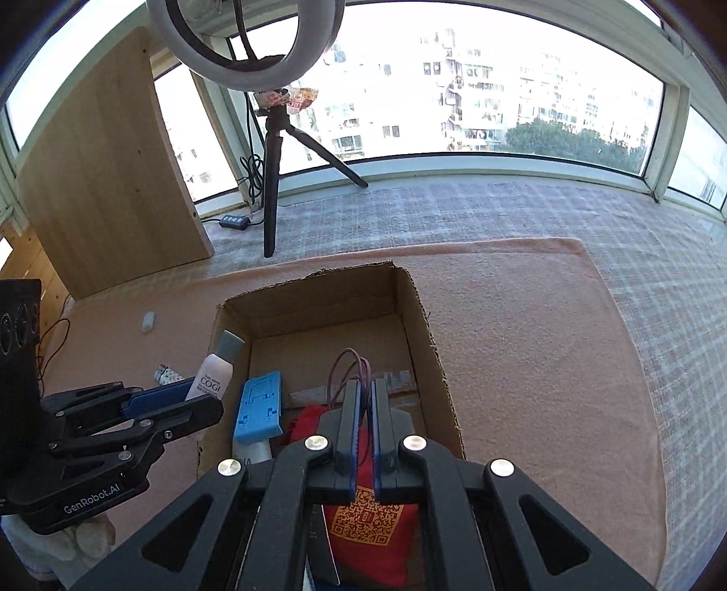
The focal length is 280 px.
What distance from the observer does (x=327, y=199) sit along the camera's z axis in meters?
0.422

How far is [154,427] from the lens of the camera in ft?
0.338

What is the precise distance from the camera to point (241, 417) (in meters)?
0.192

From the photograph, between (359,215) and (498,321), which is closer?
(498,321)

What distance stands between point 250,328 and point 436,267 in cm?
21.0

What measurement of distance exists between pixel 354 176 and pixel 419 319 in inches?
11.88

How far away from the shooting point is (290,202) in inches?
17.10

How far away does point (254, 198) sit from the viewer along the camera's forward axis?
0.412 metres

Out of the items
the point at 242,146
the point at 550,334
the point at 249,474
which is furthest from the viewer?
the point at 242,146

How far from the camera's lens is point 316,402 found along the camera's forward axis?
0.232 m

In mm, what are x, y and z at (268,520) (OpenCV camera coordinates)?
(-22, 46, 49)

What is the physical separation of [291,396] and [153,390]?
0.126m

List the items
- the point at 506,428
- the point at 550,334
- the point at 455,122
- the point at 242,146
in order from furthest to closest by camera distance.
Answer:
1. the point at 455,122
2. the point at 242,146
3. the point at 550,334
4. the point at 506,428

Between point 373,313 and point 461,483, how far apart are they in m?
0.212

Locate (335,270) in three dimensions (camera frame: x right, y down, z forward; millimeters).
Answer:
(-24, -37, 228)

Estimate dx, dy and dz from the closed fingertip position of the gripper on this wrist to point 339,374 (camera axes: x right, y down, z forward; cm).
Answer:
(-2.3, 1.5, 11.4)

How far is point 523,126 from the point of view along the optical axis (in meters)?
0.362

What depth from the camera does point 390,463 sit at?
74mm

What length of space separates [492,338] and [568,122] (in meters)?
0.478

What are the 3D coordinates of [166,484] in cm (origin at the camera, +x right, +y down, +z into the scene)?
(-20.8, 17.7, 19.8)

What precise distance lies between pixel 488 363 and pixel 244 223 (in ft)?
1.330

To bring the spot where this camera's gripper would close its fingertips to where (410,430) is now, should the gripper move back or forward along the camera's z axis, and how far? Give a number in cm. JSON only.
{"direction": "back", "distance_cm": 4.2}

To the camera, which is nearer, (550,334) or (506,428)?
(506,428)

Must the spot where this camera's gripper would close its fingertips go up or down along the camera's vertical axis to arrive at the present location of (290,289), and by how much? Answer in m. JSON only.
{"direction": "up", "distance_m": 0.059}

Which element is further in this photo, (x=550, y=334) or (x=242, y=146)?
(x=242, y=146)

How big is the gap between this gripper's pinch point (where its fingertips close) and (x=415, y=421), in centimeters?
10.3

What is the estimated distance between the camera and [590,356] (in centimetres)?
21.3
